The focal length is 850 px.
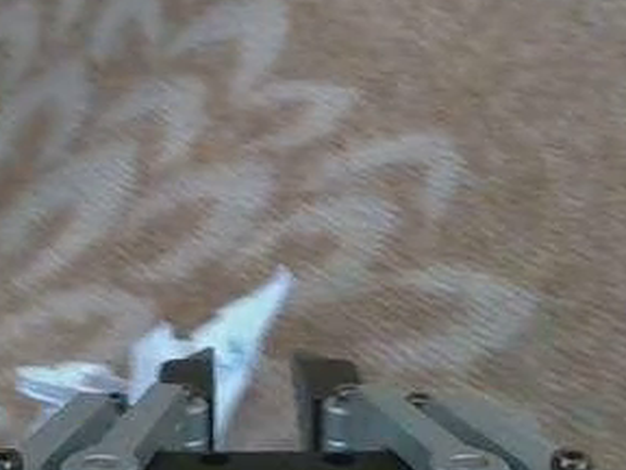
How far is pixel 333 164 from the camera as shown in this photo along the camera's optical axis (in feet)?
1.018

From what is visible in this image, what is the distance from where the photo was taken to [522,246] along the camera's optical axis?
0.289m

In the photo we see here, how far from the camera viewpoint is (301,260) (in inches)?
11.48

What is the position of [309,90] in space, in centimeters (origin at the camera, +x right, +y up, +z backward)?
(-0.1, 5.5, -32.8)

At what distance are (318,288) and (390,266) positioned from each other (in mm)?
25

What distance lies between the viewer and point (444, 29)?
1.111 ft

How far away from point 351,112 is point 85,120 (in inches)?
4.05

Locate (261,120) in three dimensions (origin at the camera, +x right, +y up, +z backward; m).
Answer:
(-0.019, 0.043, -0.322)

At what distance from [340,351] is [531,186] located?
0.290ft

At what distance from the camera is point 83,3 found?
359mm

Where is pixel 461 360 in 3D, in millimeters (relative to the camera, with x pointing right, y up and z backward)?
(45, -38, -271)

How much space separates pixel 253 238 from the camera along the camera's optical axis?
0.297 meters

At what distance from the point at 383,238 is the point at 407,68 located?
2.94 inches

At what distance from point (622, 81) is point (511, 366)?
0.395ft

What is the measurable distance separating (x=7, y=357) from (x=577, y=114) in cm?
21.6

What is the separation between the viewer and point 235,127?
321 mm

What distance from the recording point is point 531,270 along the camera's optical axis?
0.285 m

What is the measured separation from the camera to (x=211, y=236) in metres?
0.298

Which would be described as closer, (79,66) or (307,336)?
(307,336)
